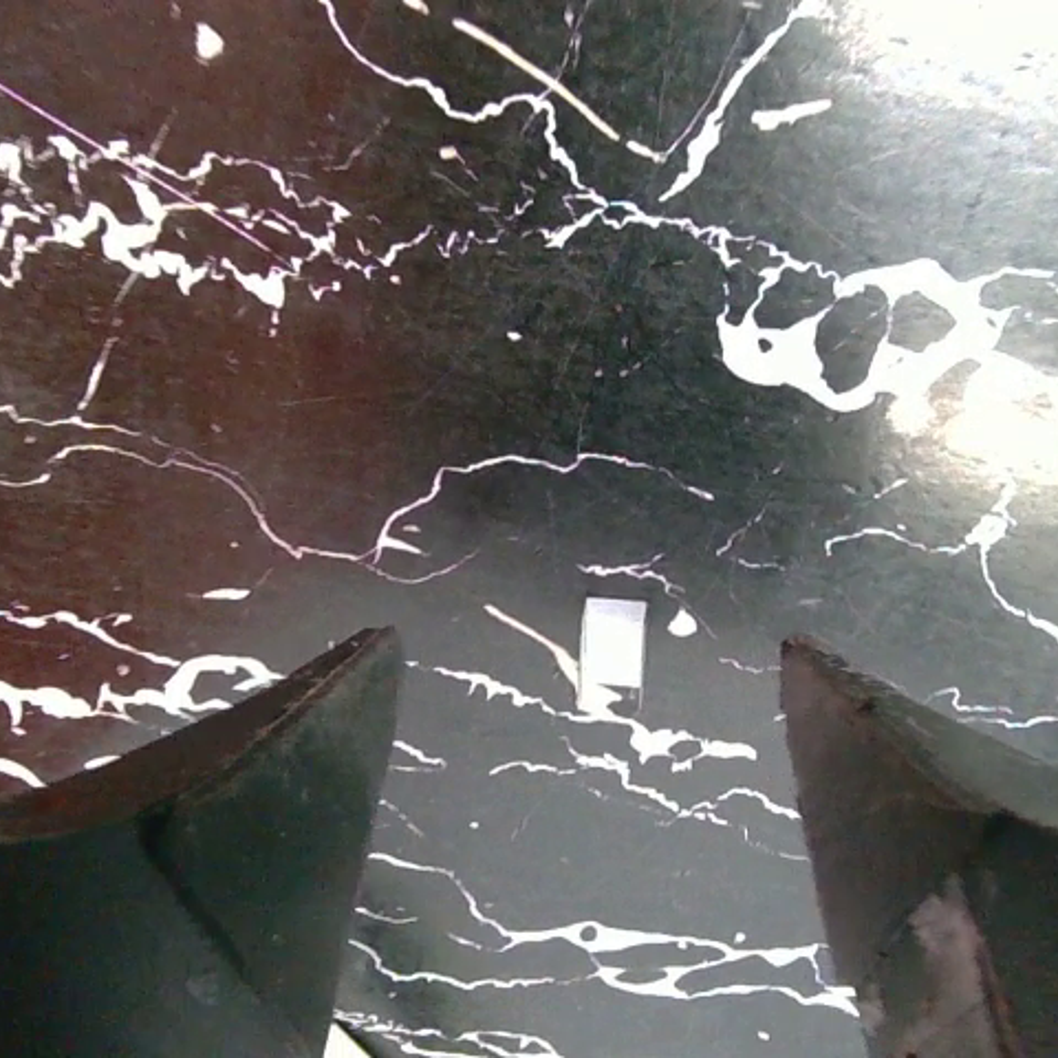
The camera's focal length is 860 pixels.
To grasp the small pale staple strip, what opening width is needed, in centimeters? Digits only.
1.2
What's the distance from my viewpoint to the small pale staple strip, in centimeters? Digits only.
17.4
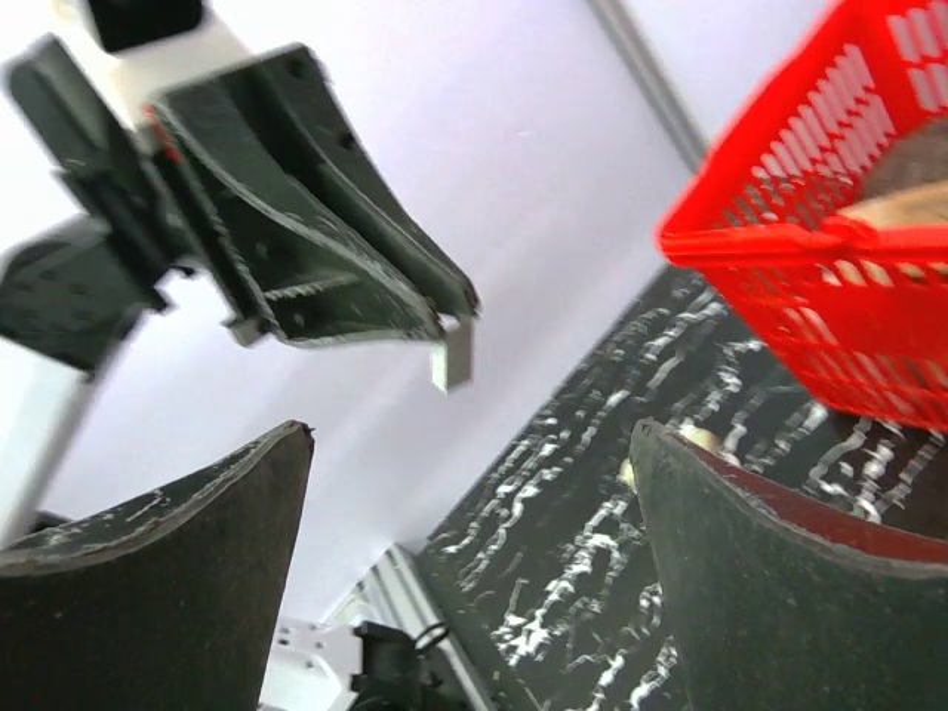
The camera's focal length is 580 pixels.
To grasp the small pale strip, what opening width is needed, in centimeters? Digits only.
1.4
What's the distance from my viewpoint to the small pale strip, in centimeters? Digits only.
19.2
